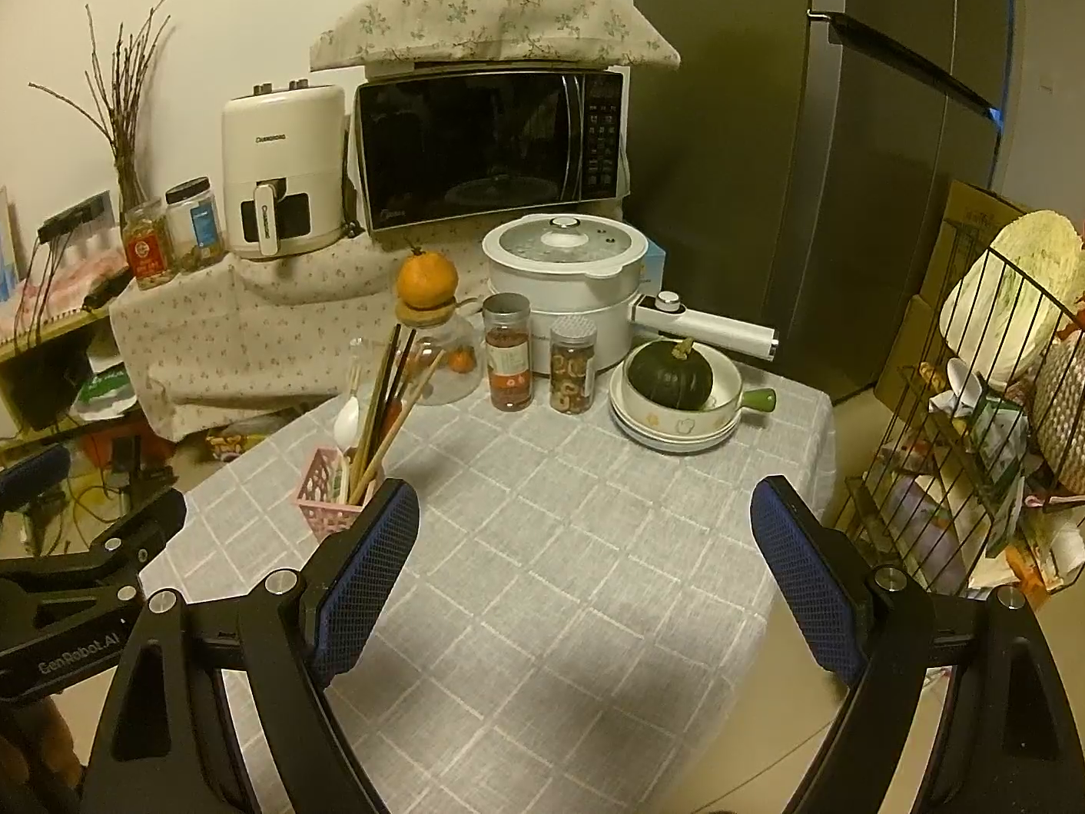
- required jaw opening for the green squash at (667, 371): 101 mm.
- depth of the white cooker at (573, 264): 587 mm.
